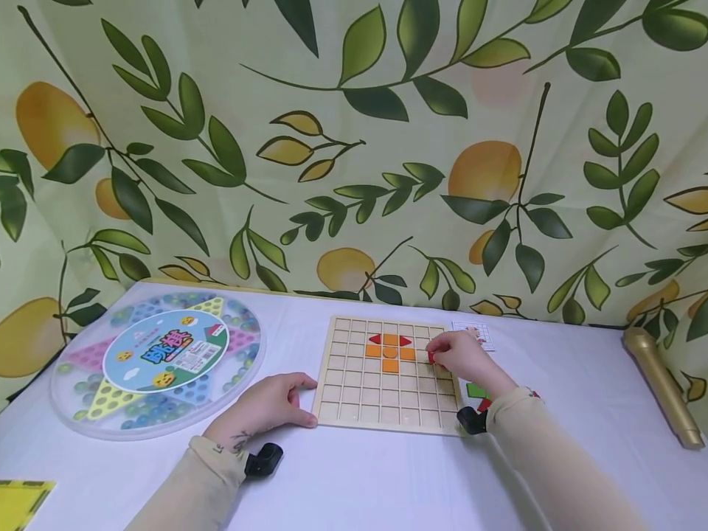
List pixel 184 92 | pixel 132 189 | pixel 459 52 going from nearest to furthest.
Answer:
pixel 459 52 → pixel 184 92 → pixel 132 189

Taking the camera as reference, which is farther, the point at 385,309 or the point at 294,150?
the point at 385,309

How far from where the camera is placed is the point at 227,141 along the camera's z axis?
0.49 meters

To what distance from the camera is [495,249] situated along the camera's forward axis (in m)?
0.57

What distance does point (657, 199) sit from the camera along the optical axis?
1.587ft

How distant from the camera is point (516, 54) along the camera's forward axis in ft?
1.23

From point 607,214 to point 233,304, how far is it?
2.161ft

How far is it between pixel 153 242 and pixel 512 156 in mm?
632

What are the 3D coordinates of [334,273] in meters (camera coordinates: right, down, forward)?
(-0.037, 0.018, 0.658)

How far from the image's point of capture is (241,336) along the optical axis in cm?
58.9

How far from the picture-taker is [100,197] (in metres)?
0.58

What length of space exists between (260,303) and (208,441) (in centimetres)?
31.0

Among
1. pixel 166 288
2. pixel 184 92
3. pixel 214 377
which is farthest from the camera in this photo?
pixel 166 288

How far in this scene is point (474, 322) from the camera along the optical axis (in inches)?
26.06

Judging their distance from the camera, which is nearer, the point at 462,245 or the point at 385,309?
the point at 462,245

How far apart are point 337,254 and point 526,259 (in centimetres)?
33.7

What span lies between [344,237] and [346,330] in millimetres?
188

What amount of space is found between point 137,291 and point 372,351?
17.97 inches

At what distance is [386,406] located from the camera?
1.657 feet

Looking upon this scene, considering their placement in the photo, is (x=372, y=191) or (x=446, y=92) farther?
(x=372, y=191)

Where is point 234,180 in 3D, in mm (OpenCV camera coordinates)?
(-182, -143, 539)

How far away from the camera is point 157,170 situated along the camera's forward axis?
55.1cm

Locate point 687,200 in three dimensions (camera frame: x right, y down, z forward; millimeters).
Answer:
(497, -108, 472)
